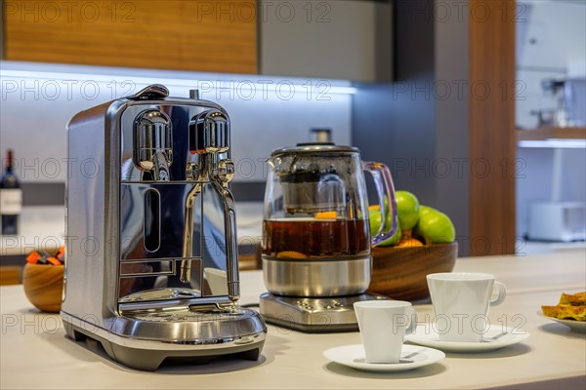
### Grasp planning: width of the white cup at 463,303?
9 cm

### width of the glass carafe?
18 cm

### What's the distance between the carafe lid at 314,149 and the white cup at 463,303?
32 cm

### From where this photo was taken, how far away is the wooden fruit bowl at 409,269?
184 cm

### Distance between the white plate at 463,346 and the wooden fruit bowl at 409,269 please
36 cm

